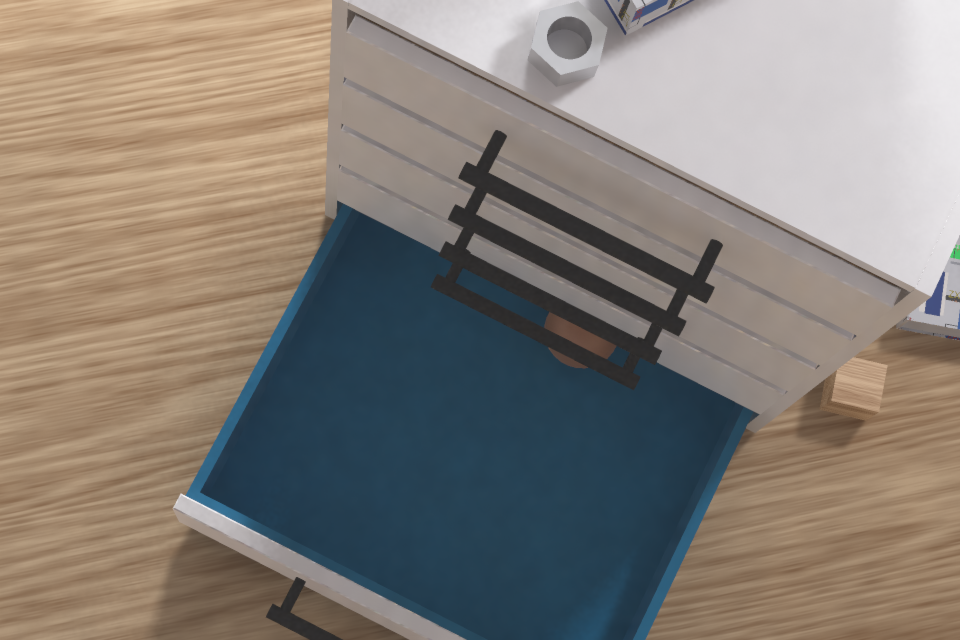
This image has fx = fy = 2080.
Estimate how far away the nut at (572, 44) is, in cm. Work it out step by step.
Physical size ≈ 3.8 cm
Edges: (533, 35), (601, 52)
Size in pixels = sqrt((601 - 533)^2 + (52 - 35)^2) = 70 px
Depth = focal length * physical size / size in pixels = 2080 * 3.8 / 70 = 112.9 cm
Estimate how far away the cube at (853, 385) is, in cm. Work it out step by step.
Physical size ≈ 4.4 cm
Edges: (847, 415), (860, 359)
Size in pixels = sqrt((860 - 847)^2 + (415 - 359)^2) = 57 px
Depth = focal length * physical size / size in pixels = 2080 * 4.4 / 57 = 160.6 cm
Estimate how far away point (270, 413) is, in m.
1.560
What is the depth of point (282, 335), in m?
1.511
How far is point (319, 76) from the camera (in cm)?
163.3
